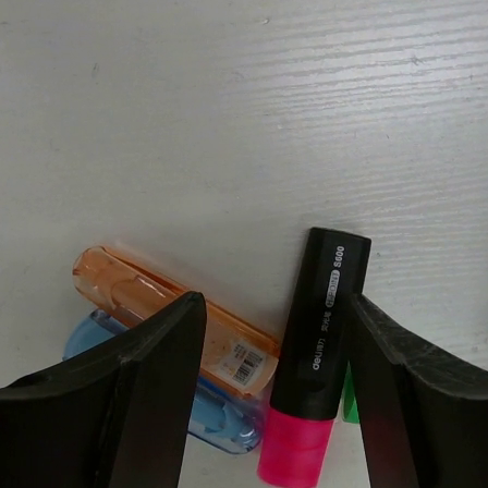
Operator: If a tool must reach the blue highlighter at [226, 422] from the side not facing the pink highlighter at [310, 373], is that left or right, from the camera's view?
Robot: left
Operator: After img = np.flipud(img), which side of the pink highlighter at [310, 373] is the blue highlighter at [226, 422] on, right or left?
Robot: left
